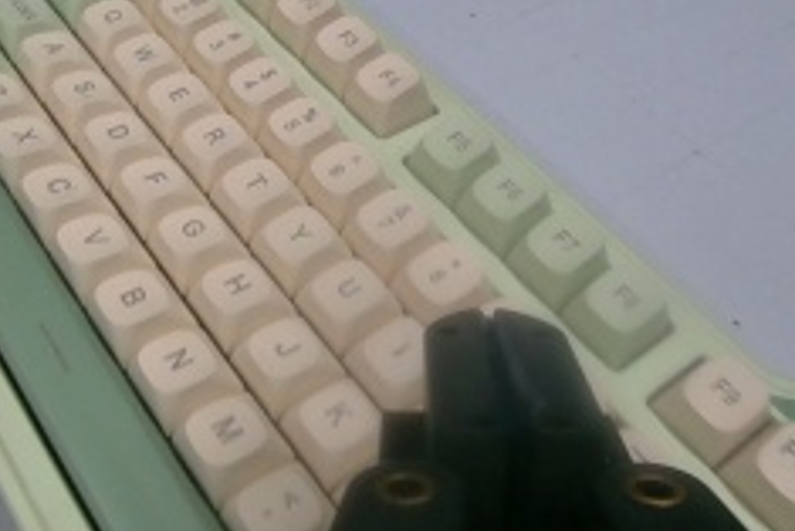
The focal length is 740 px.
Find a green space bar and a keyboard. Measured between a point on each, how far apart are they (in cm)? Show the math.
Green space bar: at (157, 525), depth ~ 12.9 cm
Keyboard: at (187, 197), depth ~ 17.0 cm
Gap across the image ~ 6.7 cm
Depth gap = 17.0 - 12.9 = 4.1 cm
Total distance = sqrt(gap across the image**2 + depth gap**2) = sqrt(6.7**2 + 4.1**2) = 7.9 cm
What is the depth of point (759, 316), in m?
0.213
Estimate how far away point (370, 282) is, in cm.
16.0
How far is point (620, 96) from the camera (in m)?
0.263
